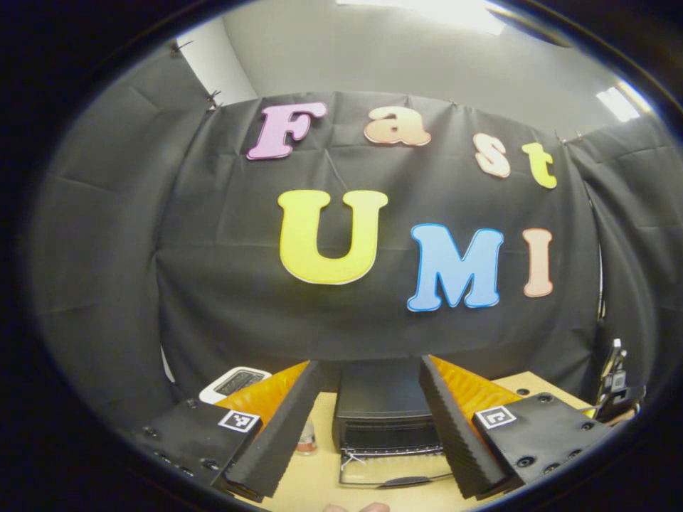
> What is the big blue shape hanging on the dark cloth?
It is a large cut-out letter M.
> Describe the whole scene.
A wide, round camera view looks past two dark gripper fingers with orange parts toward a light-coloured table with a black box-like object on it. Behind the table, a black cloth backdrop holds colourful cut-out letters, and ceiling lights are visible above. A person's fingertips show at the bottom edge.
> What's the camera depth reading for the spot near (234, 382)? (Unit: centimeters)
45.7 cm
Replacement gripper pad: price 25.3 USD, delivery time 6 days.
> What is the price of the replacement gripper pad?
25.3 USD
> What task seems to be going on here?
The open gripper seems to be facing the black box-like object on the table, perhaps to work with it, but the exact task isn't clear.
